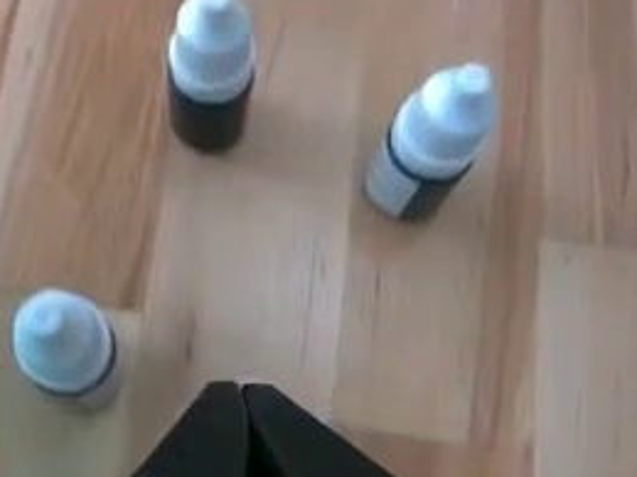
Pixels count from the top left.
Out of the spot at pixel (581,141) and the spot at pixel (62,436), which is closer in?
spot at pixel (62,436)

Need depth of the spot at pixel (293,384) from the camera. Answer in cm.
17.5

Does the spot at pixel (175,151) sit beyond the 40 cm mark from the camera?
no

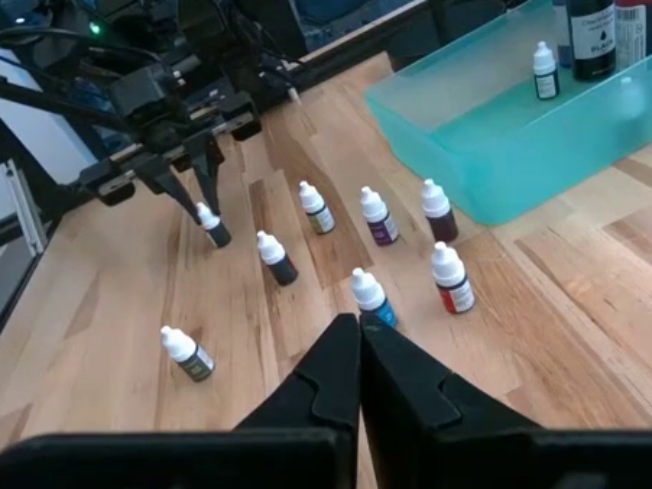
Out of the spot at pixel (551,266) and the spot at pixel (383,255), which is closer in?
spot at pixel (551,266)

Need depth of the spot at pixel (288,171) from the camera. Answer in cm.
53.5

Does the spot at pixel (125,332) sit beyond the 72 cm mark from the camera?
no

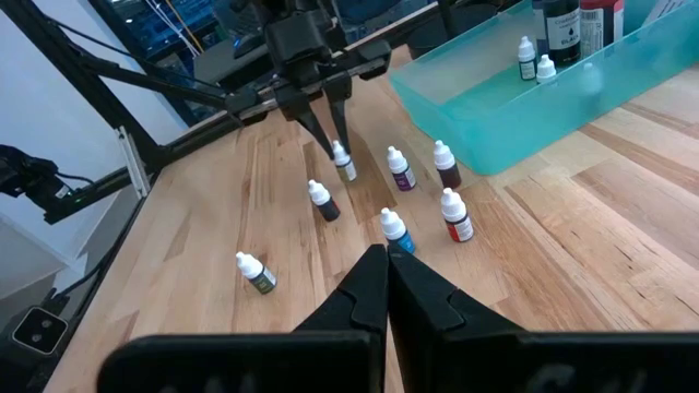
Out of the spot at pixel (11,158) and the spot at pixel (97,298), which is closer in?
spot at pixel (97,298)

Need depth of the spot at pixel (137,32) from the camera. Answer in cm.
320.3

Does the spot at pixel (315,24) sit beyond the 50 cm mark from the camera?
no

